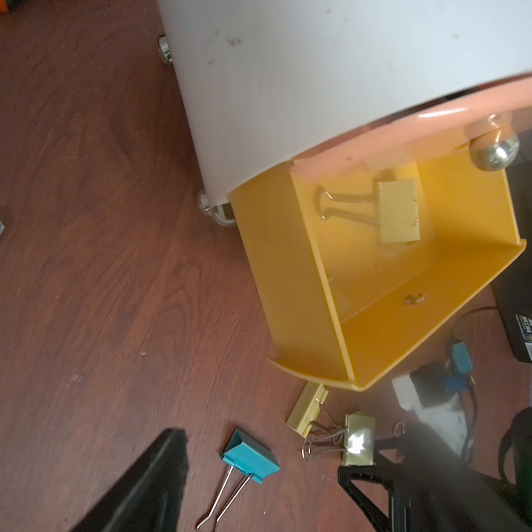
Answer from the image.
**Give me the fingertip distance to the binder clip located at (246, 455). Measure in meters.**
0.235 m

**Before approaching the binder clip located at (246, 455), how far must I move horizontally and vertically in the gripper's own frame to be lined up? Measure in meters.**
0.048 m to the left, 0.197 m down

